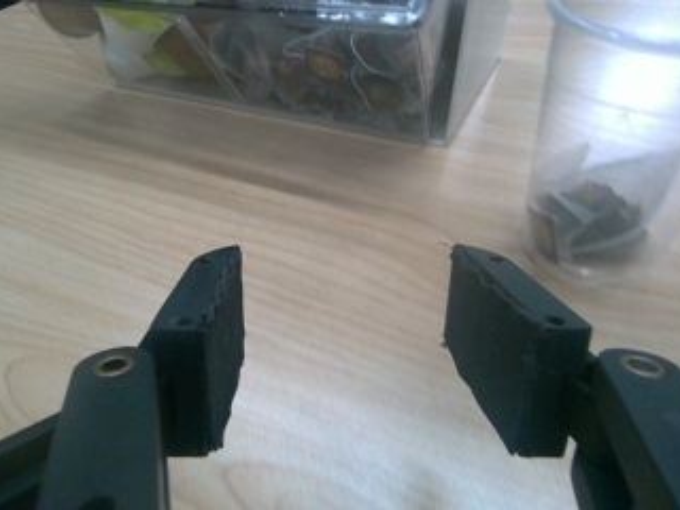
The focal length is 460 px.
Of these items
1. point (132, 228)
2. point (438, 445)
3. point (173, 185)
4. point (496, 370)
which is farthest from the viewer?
point (173, 185)

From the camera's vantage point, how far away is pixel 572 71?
138mm

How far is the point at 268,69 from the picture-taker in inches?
9.71

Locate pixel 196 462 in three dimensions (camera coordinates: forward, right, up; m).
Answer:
(0.141, -0.045, -0.065)

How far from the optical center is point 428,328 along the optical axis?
173 millimetres

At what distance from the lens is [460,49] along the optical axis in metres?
0.225

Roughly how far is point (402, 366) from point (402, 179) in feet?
0.355

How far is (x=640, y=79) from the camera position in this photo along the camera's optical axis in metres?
0.126

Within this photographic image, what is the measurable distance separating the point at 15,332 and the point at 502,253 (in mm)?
204

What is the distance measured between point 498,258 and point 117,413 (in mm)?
75

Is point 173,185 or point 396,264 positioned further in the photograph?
point 173,185

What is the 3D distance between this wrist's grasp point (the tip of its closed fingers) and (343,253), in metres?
0.090

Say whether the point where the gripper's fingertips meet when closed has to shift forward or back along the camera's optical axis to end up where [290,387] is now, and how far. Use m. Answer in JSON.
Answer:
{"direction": "forward", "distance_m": 0.046}

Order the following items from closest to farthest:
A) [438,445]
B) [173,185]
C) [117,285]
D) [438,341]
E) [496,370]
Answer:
[496,370] → [438,445] → [438,341] → [117,285] → [173,185]

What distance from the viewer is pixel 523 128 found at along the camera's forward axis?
264mm

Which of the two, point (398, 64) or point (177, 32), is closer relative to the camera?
point (398, 64)

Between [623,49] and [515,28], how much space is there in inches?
10.96

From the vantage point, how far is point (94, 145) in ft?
0.928

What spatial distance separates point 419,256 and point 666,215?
8.5cm

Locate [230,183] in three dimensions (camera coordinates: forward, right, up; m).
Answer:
(0.244, -0.059, 0.038)

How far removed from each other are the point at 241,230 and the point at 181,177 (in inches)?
2.44

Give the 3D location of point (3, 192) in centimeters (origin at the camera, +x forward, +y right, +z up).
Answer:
(25.3, -19.5, 3.6)

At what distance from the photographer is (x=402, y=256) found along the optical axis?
199mm

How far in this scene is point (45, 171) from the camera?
0.870ft

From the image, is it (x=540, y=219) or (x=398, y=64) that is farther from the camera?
(x=398, y=64)

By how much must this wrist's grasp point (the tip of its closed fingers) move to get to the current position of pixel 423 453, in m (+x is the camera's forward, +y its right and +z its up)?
(0.028, 0.024, -0.054)

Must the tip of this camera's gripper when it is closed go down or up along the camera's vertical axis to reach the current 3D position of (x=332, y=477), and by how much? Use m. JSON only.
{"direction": "down", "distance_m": 0.060}
